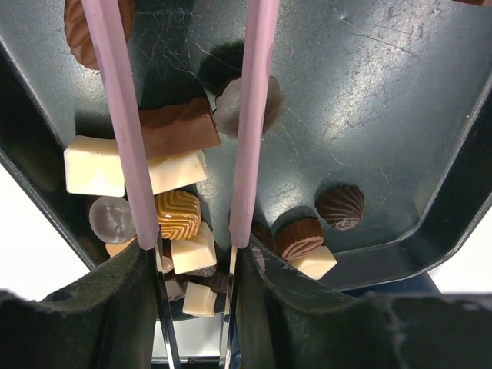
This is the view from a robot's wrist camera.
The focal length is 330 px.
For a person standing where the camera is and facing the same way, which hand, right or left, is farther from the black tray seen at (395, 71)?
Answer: Left
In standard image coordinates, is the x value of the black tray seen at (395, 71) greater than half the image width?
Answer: Yes
